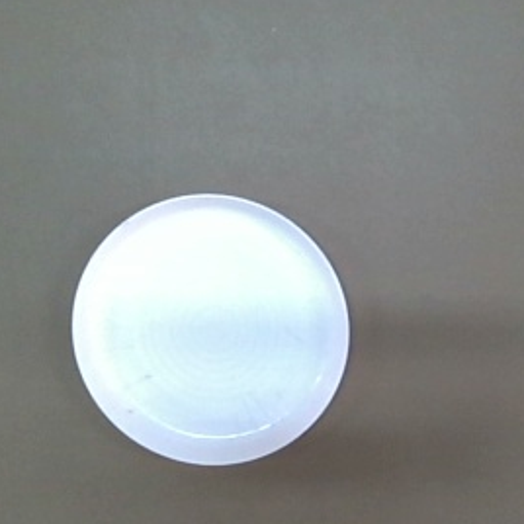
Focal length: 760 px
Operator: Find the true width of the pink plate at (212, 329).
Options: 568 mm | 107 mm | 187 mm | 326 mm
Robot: 187 mm
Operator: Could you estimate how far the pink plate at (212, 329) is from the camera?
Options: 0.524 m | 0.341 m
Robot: 0.524 m
